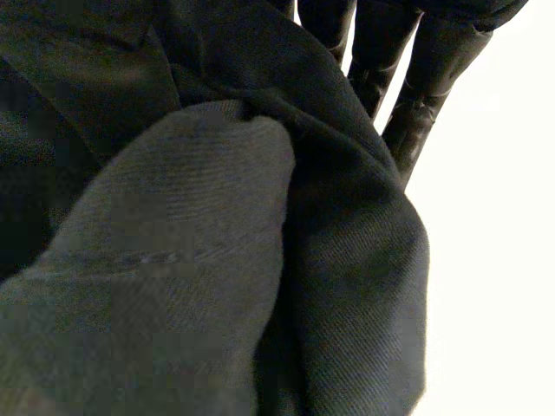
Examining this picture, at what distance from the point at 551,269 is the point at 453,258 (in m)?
0.132

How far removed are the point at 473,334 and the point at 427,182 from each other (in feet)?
0.740

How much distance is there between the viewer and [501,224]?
498 millimetres

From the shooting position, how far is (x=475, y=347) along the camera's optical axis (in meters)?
0.470

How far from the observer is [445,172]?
52.3 centimetres

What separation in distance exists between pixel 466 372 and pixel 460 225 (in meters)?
0.204

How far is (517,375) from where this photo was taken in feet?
1.494

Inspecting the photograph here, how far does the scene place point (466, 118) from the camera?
539 mm

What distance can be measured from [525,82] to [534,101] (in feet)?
0.113

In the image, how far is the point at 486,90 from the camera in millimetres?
546

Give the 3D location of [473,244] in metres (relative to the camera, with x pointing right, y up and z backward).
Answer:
(0.291, -0.058, -0.497)

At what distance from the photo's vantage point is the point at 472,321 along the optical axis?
477mm

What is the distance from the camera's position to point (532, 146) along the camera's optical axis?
52.1 centimetres

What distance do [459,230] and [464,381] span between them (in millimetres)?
208

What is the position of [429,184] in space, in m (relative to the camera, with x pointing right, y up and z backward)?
(0.237, 0.032, -0.521)

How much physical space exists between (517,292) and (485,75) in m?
0.342

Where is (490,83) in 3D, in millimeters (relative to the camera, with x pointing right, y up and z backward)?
(350, 197, -548)

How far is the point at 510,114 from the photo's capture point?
53.4cm
